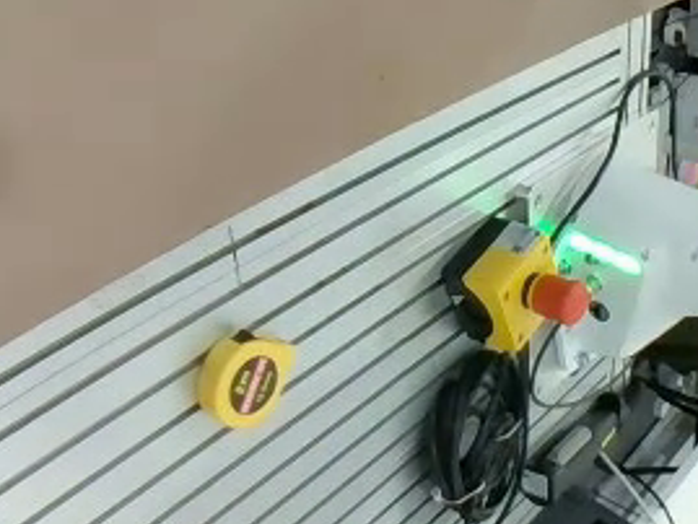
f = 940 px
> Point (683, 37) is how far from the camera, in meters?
~2.440 meters
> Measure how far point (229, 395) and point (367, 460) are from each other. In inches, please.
~8.2 inches
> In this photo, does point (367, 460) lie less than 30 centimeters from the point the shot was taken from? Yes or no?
No
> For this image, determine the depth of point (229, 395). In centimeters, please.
~57.9 centimeters
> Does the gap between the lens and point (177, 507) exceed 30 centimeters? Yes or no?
Yes
